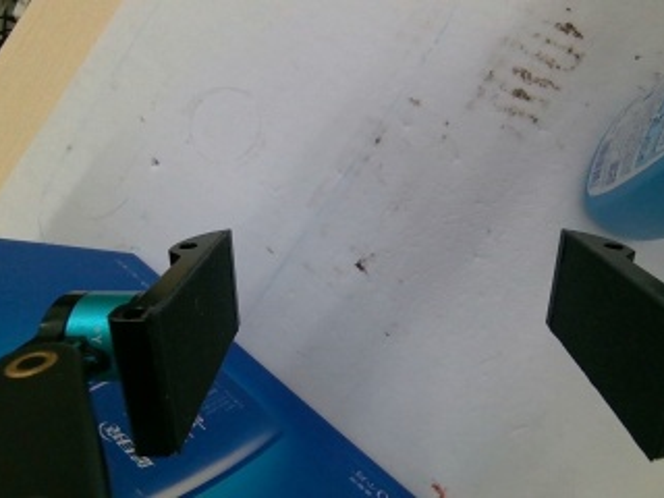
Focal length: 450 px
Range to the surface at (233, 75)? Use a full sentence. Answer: Measured from the camera, the surface at (233, 75) is 0.297 metres away.
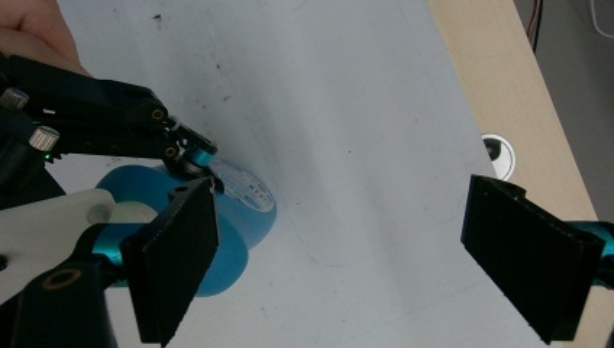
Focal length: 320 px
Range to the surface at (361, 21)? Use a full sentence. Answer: Measured from the camera, the surface at (361, 21) is 0.304 metres away.
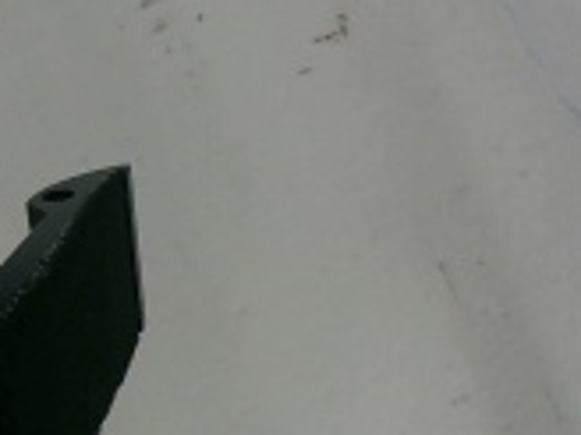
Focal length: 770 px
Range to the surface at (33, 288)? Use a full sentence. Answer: Measured from the camera, the surface at (33, 288) is 0.073 metres away.
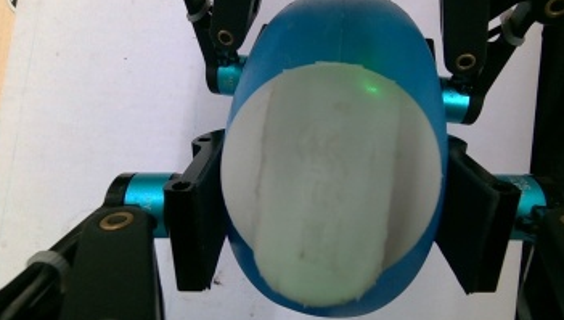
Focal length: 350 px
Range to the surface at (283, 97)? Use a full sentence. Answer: Measured from the camera, the surface at (283, 97) is 0.067 metres away.
